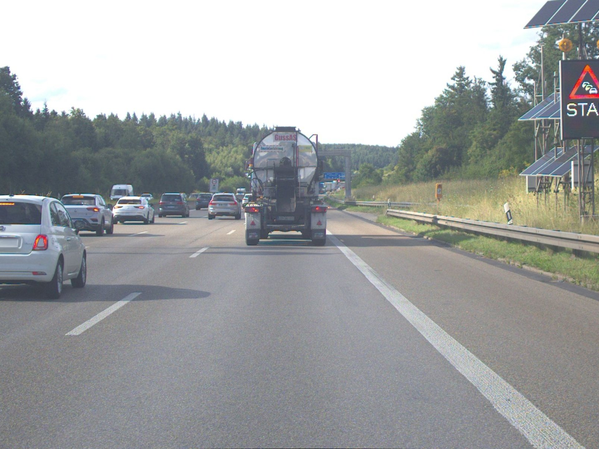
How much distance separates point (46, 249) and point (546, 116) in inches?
951

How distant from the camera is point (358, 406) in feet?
30.5

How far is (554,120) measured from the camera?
3946 cm

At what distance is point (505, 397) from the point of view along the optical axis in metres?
9.71

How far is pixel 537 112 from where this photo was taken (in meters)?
39.2

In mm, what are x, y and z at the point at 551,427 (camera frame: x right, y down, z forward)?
(1665, 1334, 8478)

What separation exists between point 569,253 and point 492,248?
5.58 meters

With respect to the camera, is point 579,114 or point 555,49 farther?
point 555,49

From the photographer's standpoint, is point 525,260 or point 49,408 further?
point 525,260

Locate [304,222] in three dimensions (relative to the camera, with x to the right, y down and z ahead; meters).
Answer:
(0.15, -0.06, 40.92)

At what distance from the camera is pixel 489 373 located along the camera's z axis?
11.1 metres

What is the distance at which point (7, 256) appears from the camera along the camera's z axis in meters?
17.3

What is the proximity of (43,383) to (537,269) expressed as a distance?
58.3 feet

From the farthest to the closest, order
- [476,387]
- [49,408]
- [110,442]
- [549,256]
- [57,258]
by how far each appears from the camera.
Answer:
[549,256], [57,258], [476,387], [49,408], [110,442]

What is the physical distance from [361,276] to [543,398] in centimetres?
1412

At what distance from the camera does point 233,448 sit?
770 cm

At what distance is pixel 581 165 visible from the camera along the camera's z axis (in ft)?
117

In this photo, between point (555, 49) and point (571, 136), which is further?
point (555, 49)

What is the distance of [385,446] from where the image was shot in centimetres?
779

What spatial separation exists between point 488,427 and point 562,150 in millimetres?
32581

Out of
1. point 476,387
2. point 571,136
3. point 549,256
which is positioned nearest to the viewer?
point 476,387

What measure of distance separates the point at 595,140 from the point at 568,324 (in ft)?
64.8

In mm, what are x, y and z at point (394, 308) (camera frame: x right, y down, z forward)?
(1271, 1127, 17244)
